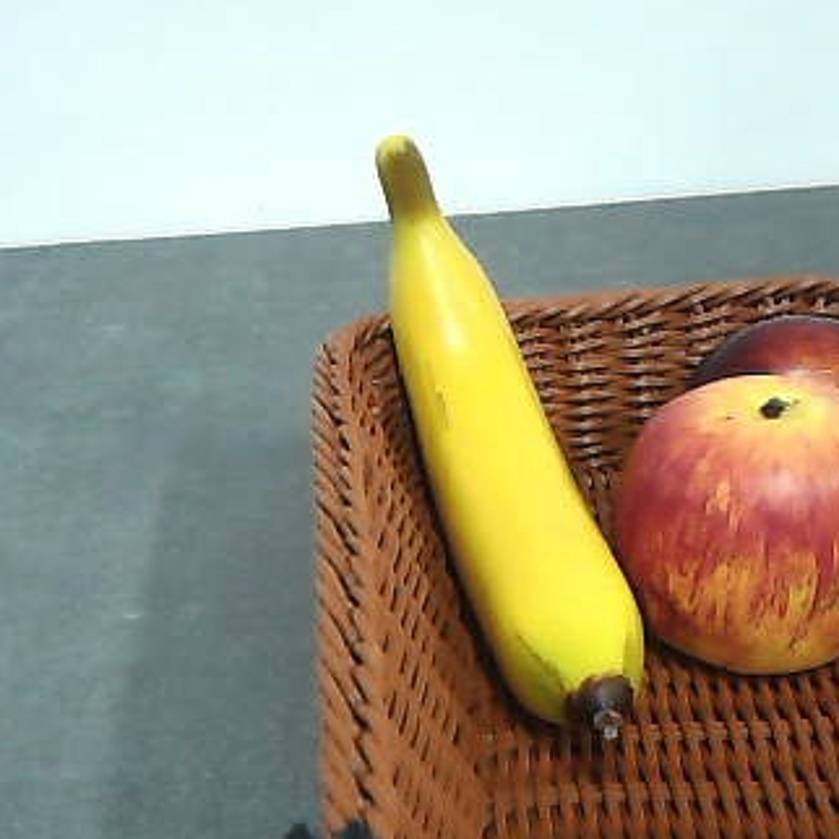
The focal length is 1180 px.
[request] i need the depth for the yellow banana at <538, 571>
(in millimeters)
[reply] 284 millimeters
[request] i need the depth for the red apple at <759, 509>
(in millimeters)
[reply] 277 millimeters
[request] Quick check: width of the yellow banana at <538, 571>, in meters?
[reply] 0.037 meters
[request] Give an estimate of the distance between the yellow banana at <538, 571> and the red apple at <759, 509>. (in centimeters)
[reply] 5.3 centimeters
